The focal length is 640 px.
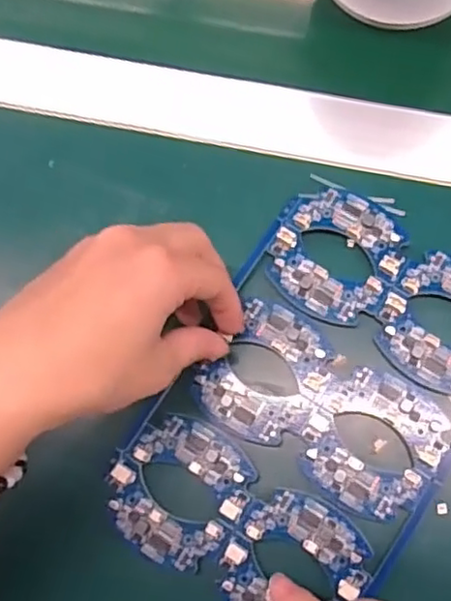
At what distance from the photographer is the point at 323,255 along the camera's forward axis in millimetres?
325

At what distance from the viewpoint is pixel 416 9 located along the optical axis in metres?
0.37

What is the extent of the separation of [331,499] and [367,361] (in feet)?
0.22

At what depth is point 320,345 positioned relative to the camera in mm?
311

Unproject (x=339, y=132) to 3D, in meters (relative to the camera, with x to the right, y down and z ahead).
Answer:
(0.077, -0.111, 0.429)

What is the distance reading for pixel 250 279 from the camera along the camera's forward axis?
32.7cm

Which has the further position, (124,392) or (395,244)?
(395,244)

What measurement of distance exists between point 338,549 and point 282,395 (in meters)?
0.08

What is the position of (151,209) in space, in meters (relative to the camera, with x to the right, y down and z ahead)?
(-0.038, -0.048, 0.359)

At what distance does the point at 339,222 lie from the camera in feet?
1.07

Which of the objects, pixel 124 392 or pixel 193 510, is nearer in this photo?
pixel 124 392

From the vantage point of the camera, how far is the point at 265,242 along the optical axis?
0.33 metres

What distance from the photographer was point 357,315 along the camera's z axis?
31.1 cm

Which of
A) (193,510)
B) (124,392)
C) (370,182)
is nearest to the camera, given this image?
(124,392)

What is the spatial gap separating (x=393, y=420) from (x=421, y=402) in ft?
0.05

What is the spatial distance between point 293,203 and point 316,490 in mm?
145

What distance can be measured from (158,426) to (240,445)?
4.1 cm

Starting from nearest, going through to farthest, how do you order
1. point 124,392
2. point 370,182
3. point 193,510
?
point 124,392
point 193,510
point 370,182

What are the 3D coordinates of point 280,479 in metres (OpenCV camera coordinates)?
(0.026, 0.085, 0.298)

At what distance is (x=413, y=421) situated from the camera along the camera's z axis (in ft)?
0.96

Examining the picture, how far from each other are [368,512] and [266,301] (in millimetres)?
113

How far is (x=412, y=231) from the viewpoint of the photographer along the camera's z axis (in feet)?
1.04

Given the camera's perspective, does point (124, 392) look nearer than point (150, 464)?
Yes
